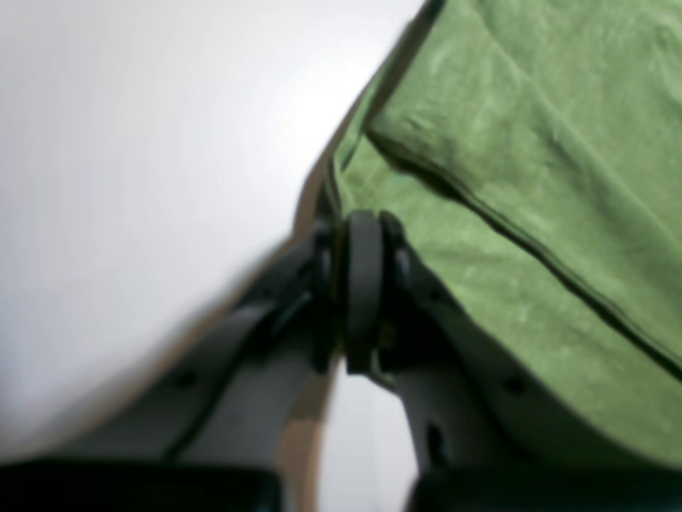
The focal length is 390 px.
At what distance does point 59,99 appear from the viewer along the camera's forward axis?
0.348 ft

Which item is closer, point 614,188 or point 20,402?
point 20,402

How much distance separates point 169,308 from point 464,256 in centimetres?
9.7

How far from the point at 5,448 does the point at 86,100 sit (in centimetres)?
9.6

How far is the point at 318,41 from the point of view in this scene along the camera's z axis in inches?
5.01

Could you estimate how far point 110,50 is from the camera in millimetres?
110

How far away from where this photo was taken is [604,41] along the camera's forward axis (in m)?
0.162

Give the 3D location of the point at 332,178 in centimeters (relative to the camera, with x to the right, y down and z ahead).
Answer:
(-0.3, -2.5, 12.5)

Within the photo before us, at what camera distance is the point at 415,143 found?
126mm

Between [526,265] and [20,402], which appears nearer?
[20,402]

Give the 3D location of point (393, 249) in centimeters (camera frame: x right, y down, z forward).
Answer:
(1.4, -0.2, 10.0)

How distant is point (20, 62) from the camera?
0.104 metres

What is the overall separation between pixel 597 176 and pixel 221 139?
139 mm

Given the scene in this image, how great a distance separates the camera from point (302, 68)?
0.126 meters

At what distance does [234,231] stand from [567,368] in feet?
0.435

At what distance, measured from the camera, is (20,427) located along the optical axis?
103 millimetres

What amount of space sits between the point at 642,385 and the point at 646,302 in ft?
0.113

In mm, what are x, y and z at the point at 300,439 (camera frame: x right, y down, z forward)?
(-13, 58, 122)

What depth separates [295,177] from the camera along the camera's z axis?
12.4 cm

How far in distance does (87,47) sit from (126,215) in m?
0.048

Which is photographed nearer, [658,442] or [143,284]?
[143,284]
